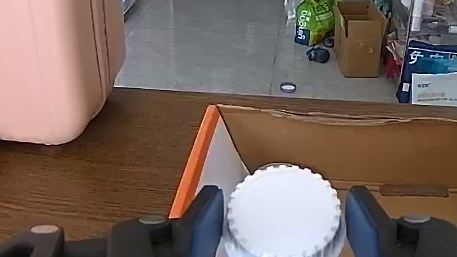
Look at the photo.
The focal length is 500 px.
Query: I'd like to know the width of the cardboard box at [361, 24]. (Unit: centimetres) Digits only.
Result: 22
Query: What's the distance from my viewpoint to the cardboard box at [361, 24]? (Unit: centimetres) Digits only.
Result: 217
